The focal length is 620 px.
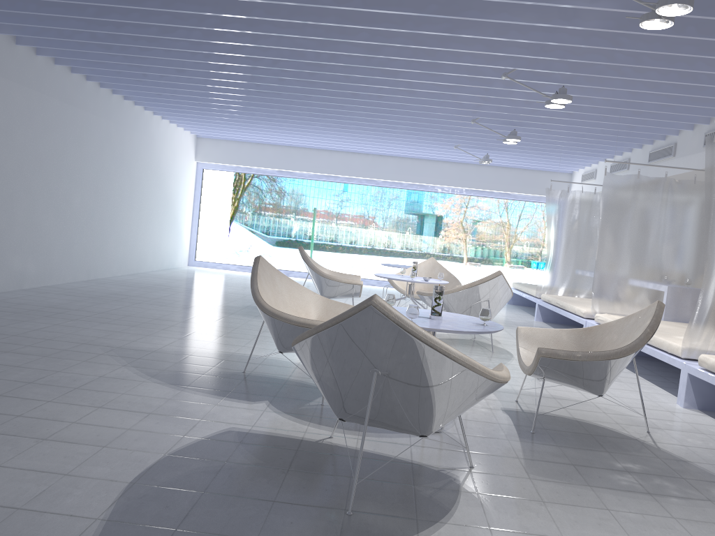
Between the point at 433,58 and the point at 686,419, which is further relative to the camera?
the point at 433,58

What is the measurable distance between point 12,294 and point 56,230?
1.22 m

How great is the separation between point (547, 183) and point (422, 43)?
23.6 feet

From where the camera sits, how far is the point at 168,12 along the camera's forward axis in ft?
16.1

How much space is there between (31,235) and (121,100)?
264 cm

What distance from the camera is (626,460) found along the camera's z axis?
9.86 ft

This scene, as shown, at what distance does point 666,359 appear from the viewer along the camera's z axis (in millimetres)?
4588

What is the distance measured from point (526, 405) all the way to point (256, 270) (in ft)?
6.14

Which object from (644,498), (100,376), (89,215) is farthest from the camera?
(89,215)

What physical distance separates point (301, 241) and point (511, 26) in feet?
30.8

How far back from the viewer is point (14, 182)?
247 inches

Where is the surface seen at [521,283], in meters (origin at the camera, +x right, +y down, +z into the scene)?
(2.78, 0.27, 10.52)

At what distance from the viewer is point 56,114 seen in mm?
6902

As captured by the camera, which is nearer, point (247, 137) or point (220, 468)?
point (220, 468)

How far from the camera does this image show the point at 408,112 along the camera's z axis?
7.61 metres

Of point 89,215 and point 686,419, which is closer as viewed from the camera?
point 686,419

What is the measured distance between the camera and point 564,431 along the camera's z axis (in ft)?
11.1

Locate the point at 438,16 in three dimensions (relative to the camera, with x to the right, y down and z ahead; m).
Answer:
(0.54, -1.68, 4.13)

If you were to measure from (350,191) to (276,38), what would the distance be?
813 centimetres

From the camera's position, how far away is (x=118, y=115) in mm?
8395

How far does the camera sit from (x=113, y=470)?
2281 mm

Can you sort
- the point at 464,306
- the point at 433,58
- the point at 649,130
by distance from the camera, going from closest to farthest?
1. the point at 433,58
2. the point at 464,306
3. the point at 649,130

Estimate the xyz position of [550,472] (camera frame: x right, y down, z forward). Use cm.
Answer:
(85, 90, 273)
